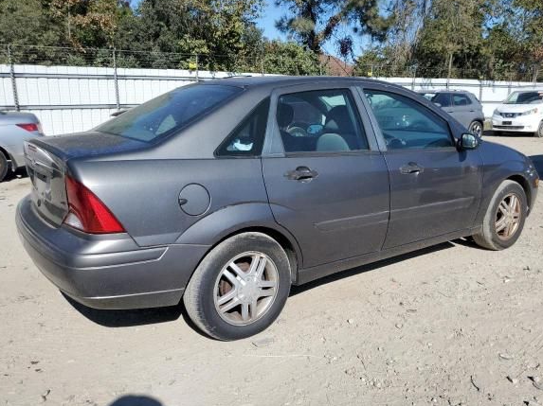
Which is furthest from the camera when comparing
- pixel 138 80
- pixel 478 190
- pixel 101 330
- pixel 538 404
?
pixel 138 80

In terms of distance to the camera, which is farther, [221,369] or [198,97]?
[198,97]

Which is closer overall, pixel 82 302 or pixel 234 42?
pixel 82 302

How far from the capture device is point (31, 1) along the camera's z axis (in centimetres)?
2360

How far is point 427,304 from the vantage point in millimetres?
3778

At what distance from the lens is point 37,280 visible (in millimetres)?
4200

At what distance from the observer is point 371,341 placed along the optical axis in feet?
10.7

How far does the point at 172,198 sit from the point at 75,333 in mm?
1271

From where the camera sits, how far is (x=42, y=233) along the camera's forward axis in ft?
10.1

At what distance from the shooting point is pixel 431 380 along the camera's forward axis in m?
2.83

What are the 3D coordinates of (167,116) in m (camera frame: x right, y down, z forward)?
(-0.71, -0.59, 3.40)

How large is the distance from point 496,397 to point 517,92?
17.6 metres

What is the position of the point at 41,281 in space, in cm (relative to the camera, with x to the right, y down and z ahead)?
(-191, 65, 417)

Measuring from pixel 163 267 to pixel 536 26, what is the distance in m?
32.6

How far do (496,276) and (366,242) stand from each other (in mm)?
1409

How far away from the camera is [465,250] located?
495 cm

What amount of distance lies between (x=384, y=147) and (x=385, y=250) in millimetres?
807

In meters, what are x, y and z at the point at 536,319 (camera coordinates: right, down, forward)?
(1.89, 0.83, 3.51)

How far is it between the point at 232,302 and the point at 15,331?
4.90ft

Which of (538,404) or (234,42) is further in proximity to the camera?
(234,42)

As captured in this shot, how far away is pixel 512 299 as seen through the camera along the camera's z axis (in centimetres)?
384

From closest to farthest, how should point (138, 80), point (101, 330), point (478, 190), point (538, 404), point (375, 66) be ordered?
point (538, 404), point (101, 330), point (478, 190), point (138, 80), point (375, 66)

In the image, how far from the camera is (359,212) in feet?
11.8
